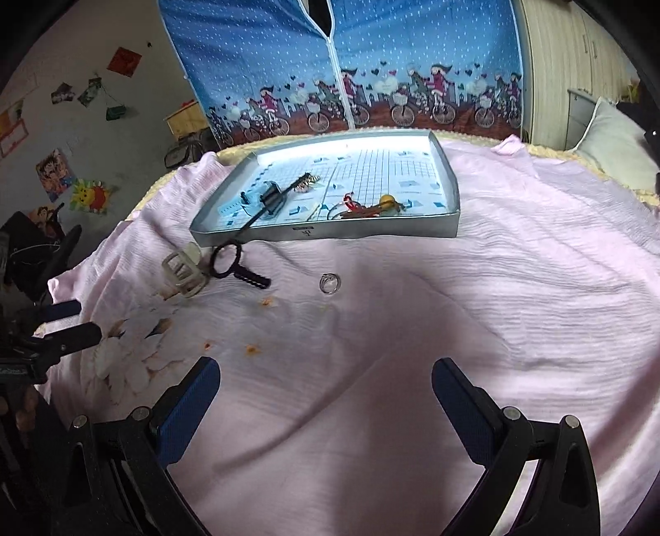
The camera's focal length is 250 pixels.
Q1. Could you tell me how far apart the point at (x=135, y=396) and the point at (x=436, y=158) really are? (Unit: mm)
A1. 475 millimetres.

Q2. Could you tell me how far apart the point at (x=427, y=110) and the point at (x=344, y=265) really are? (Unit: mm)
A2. 936 millimetres.

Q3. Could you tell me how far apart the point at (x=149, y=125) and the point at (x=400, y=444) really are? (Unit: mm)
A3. 2743 millimetres.

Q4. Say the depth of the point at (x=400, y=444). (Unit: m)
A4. 0.126 metres.

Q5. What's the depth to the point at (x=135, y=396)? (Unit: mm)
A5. 164 millimetres.

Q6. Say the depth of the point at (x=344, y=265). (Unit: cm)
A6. 24.3 centimetres.

